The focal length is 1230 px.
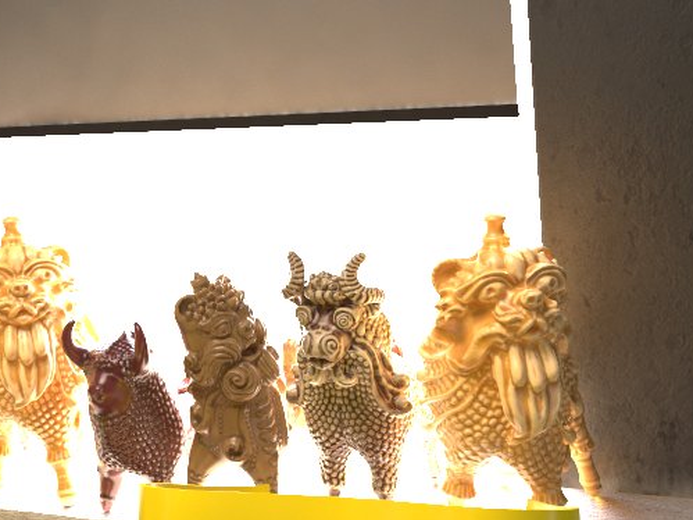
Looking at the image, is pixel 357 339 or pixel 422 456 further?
pixel 422 456

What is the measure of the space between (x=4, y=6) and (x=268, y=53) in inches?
30.8

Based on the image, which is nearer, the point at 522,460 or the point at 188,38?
the point at 522,460

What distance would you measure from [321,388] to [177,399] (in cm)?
46

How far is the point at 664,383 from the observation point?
2.65m

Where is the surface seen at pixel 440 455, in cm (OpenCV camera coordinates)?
(21, 44, 289)

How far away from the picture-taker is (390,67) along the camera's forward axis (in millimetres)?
2931

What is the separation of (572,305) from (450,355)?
49cm

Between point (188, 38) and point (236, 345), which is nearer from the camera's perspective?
point (236, 345)

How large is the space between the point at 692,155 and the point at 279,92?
1.01 meters

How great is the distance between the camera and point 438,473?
277cm

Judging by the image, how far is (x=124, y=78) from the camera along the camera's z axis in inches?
125

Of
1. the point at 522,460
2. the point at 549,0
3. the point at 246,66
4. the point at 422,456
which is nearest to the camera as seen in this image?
the point at 522,460

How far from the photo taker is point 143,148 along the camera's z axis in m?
3.51

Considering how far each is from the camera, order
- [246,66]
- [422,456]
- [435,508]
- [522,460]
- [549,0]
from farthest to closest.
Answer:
[246,66]
[422,456]
[549,0]
[522,460]
[435,508]

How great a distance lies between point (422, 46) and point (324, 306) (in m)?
0.80

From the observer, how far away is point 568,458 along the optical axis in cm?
241

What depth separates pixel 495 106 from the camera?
9.41ft

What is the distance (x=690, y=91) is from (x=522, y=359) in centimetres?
70

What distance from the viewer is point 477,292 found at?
7.31ft

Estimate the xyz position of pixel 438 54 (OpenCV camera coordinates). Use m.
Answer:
(0.22, -0.48, 2.89)

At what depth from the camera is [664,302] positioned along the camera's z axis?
8.59 feet

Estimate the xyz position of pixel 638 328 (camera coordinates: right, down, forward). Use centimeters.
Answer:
(60, 14, 265)
